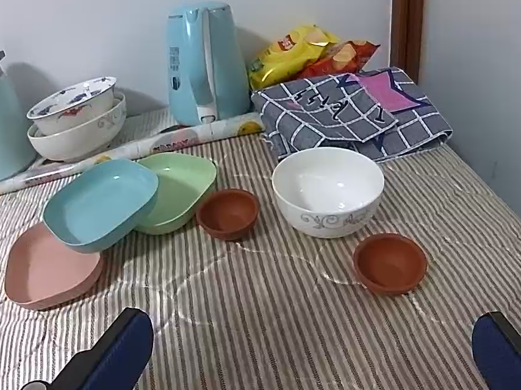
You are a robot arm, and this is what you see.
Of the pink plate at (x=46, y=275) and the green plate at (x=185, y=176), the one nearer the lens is the pink plate.
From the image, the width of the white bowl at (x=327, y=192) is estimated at 0.119 m.
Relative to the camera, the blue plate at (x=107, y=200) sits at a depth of 0.421 m.
